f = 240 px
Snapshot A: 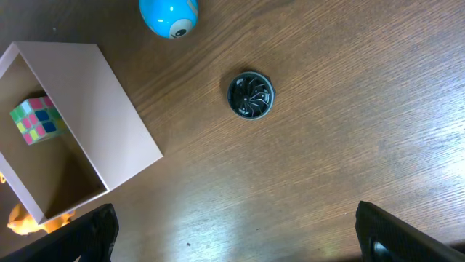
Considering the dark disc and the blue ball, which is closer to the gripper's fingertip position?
the dark disc

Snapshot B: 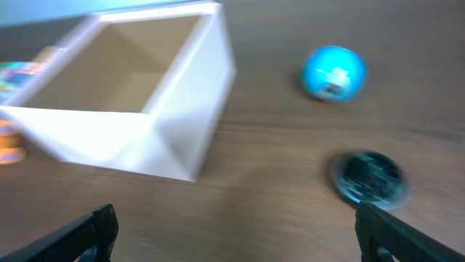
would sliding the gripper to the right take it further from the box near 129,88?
yep

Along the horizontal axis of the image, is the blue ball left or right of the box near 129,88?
right

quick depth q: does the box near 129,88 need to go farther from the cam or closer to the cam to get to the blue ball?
closer

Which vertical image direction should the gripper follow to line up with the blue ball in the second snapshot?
up

